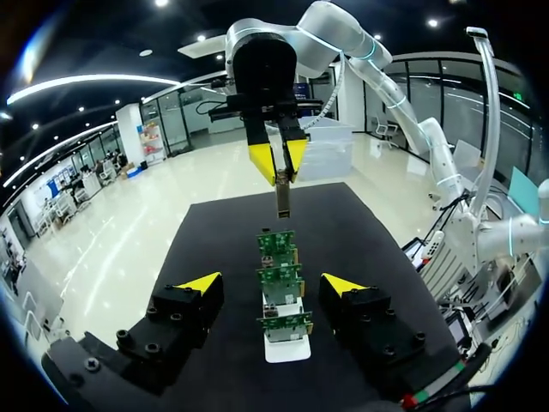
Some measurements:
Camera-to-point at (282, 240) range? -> 0.31 meters.
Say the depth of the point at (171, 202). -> 2.59 meters.
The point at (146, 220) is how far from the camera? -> 2.23 meters.
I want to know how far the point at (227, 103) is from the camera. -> 0.18 meters.
